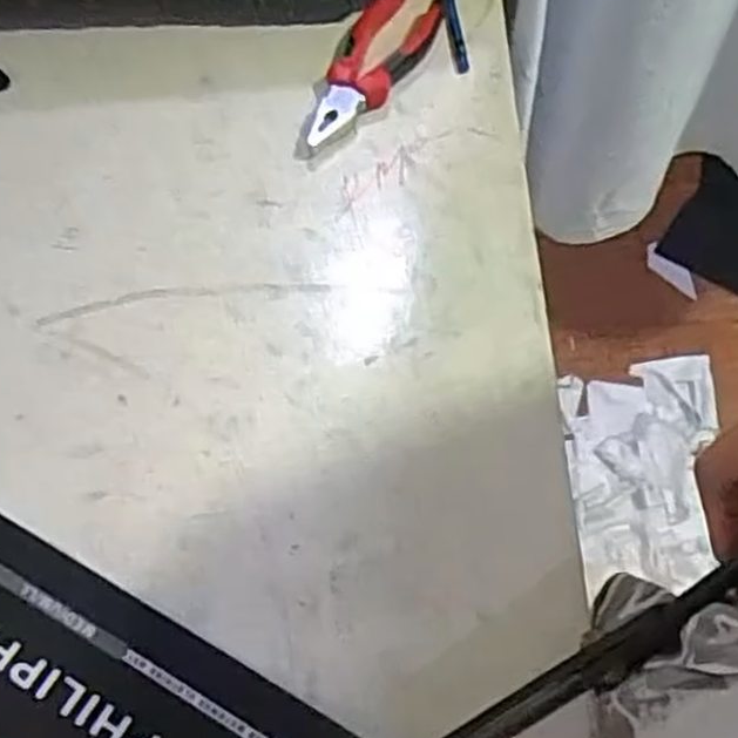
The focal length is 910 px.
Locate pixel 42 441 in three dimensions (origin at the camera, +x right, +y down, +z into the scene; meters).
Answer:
(-0.189, 0.042, 0.522)

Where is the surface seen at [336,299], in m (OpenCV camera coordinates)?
(-0.020, -0.042, 0.560)

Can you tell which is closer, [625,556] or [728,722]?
[728,722]

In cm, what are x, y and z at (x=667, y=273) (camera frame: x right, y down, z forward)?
(53.1, -16.8, 163.7)

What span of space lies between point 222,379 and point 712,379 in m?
1.15

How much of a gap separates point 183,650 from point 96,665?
45 mm

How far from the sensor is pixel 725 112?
3.144 feet

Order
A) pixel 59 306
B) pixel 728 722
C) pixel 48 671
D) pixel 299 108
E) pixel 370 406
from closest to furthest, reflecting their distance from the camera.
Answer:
pixel 728 722 < pixel 48 671 < pixel 370 406 < pixel 59 306 < pixel 299 108

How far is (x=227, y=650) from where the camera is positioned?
1.491 ft

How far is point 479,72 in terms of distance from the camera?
657 mm

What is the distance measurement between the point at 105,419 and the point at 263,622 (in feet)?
0.52

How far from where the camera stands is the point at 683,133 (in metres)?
0.97

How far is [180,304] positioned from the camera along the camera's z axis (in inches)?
22.52

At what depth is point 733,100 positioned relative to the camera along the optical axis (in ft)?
3.10

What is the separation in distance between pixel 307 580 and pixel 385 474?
0.07 m

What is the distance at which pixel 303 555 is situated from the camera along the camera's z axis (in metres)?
0.48

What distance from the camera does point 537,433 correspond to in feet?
1.68

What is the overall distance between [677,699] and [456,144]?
0.39 metres

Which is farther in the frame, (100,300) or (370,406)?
(100,300)

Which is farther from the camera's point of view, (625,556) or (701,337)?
(701,337)

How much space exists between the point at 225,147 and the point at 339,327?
176 millimetres

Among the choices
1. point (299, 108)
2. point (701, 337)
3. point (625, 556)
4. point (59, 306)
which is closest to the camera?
point (59, 306)

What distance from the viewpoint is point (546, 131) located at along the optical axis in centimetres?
93.1
